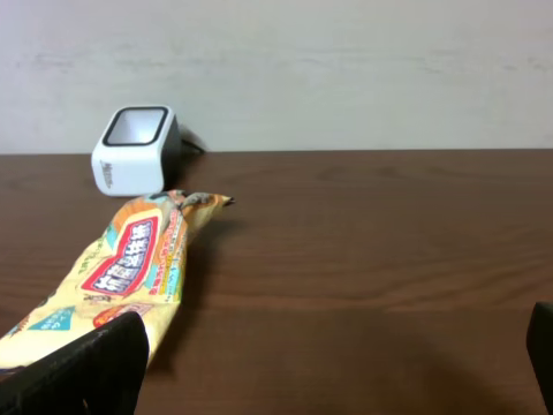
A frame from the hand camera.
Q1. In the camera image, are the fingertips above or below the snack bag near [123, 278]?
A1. The fingertips appear below the snack bag near [123, 278] in the camera image.

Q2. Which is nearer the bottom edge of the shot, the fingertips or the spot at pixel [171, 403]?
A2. The spot at pixel [171, 403] is nearer the bottom of the shot than the fingertips.

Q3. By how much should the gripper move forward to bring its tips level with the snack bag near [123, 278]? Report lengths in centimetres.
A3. 18.0 cm or so.

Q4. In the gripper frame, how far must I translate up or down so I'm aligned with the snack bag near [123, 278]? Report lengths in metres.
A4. You'd move 0.109 m down.

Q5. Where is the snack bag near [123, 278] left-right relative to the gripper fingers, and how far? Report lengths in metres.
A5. About 0.170 m to the left.

